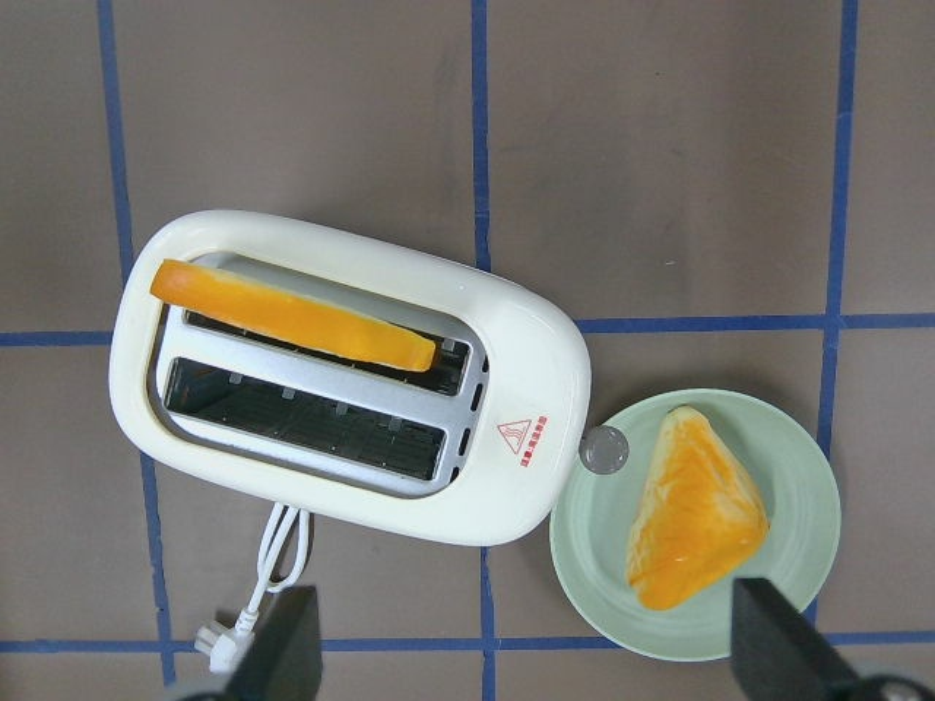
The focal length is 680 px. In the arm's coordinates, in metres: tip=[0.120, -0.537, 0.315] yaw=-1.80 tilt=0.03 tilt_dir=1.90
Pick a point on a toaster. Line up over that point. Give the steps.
Toaster: at (456, 451)
Spot straight below the gripper: (506, 441)
Offset right in the image ≈ -0.023 m
Offset up in the image ≈ -0.006 m
Image right, in the arm's axes = (cos(yaw), sin(yaw)) = (cos(-1.80), sin(-1.80)) = (-0.227, -0.974)
Image up, in the arm's axes = (-sin(yaw), cos(yaw)) = (0.974, -0.227)
Move = offset right × image right + offset up × image up = -0.023 × (-0.227, -0.974) + (-0.006) × (0.974, -0.227) = (-0.001, 0.024) m
New position = tip + move = (0.120, -0.537) + (-0.001, 0.024) = (0.119, -0.513) m
Distance to move = √((-0.001)² + 0.024²) = 0.024 m
Already lined up (within 0.02 m)? 0.024 ≥ 0.02, so no
